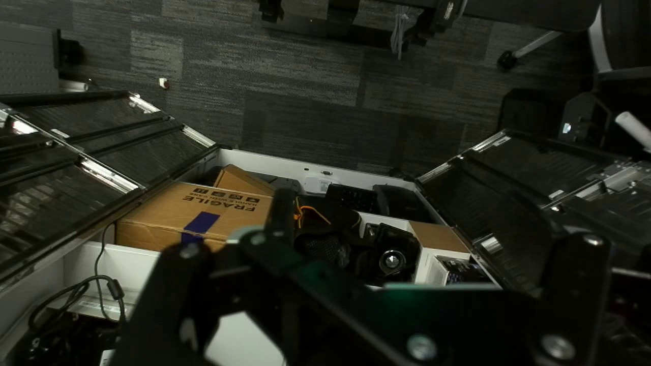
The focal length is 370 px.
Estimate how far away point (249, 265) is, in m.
0.109
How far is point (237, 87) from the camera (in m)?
1.192
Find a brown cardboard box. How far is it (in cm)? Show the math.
Pixel: (236, 179)
Endpoints: (219, 175), (268, 183)
Apparent span = sqrt((268 - 219)**2 + (183 - 175)**2) = 50 px
Actual span ~ 12.9 cm
Distance from the camera = focal length * actual span / apparent span = 370 * 12.9 / 50 = 95.5 cm
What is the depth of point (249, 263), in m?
0.108
